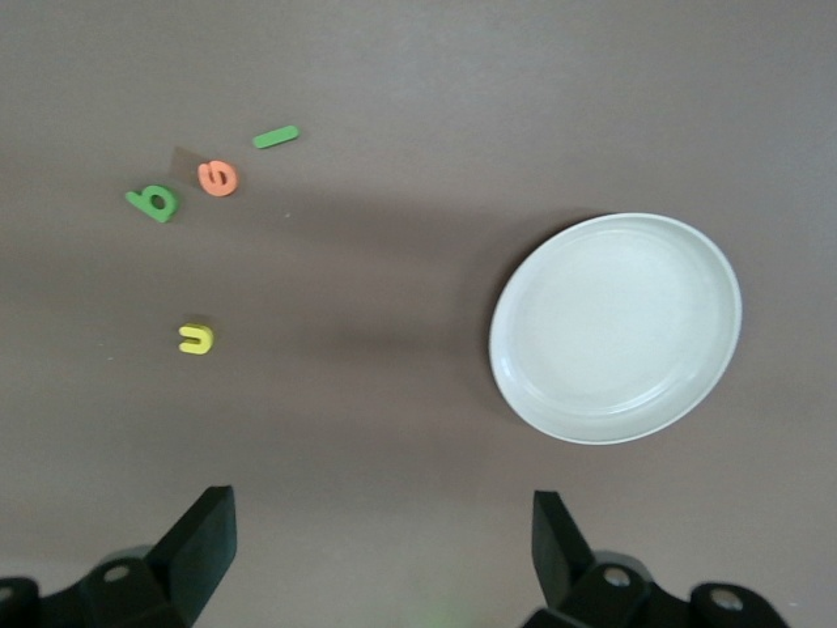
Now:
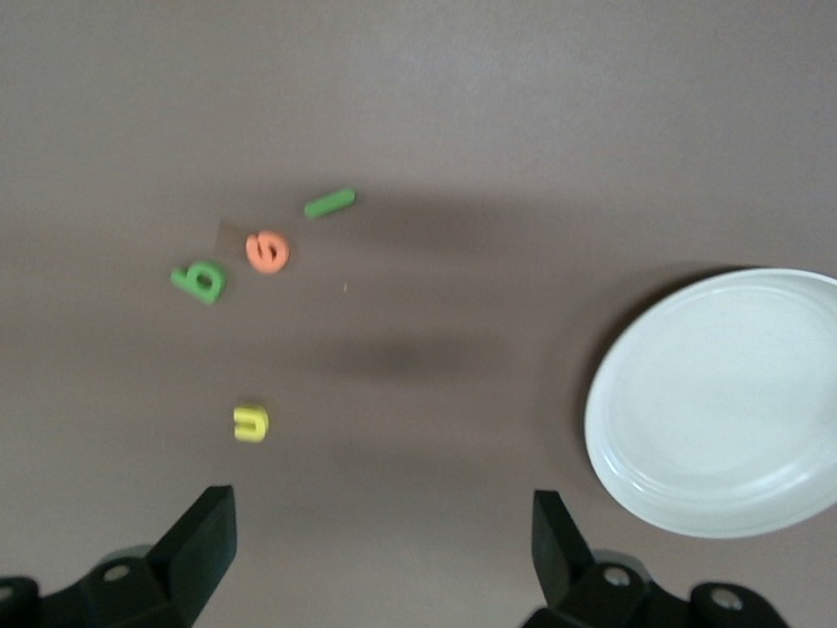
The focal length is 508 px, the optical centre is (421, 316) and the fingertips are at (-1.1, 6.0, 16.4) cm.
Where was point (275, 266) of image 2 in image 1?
[224, 191]
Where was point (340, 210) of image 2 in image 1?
[285, 144]
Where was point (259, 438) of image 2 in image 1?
[203, 353]
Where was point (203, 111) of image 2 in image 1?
[162, 45]
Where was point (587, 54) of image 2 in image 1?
[500, 23]
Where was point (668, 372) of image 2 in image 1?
[562, 304]
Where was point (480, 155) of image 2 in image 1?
[409, 103]
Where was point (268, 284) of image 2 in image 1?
[217, 208]
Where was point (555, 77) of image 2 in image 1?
[473, 41]
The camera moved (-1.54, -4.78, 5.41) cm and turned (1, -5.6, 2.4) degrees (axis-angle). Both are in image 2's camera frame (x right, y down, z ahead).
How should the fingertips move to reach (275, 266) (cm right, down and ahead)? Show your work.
In image 1: (224, 191)
Lens distortion: small
Corrected for the turn = (224, 191) rotated by (-1, 5.6, -2.4) degrees = (275, 211)
Shift in y = 211 − 266 = -55 px
Pixels from centre = 211 − 316 = -105 px
Depth = (focal length × move down − pixels from centre × move ahead) / shift = (508 × (-4.78) − (-105) × 5.41) / (-55) = (-2428.24 − (-568.05)) / (-55) = -1860.19 / (-55) = 33.8 cm
Right of the camera = (x − centre x) × depth / focal length = (275 − 421) × 33.8 / 508 = -9.7 cm
Down from the camera = (y − centre y) × depth / focal length = (266 − 316) × 33.8 / 508 = -3.3 cm
Offset = (right, down, depth) − fingertips = (-9.7, -3.3, 33.8) − (-1.1, 6.0, 16.4) = (-8.6, -9.3, 17.4) cm
If I closed now, would that point be between the fingertips? no
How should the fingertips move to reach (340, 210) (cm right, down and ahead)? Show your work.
In image 1: (285, 144)
Lens distortion: small
Corrected for the turn = (285, 144) rotated by (-1, 5.6, -2.4) degrees = (331, 162)
Shift in y = 162 − 210 = -48 px
Pixels from centre = 162 − 316 = -154 px
Depth = (focal length × move down − pixels from centre × move ahead) / shift = (508 × (-4.78) − (-154) × 5.41) / (-48) = (-2428.24 − (-833.14)) / (-48) = -1595.1 / (-48) = 33.2 cm
Right of the camera = (x − centre x) × depth / focal length = (340 − 421) × 33.2 / 508 = -5.3 cm
Down from the camera = (y − centre y) × depth / focal length = (210 − 316) × 33.2 / 508 = -6.9 cm
Offset = (right, down, depth) − fingertips = (-5.3, -6.9, 33.2) − (-1.1, 6.0, 16.4) = (-4.2, -12.9, 16.8) cm
If I closed now, would that point be between the fingertips? no
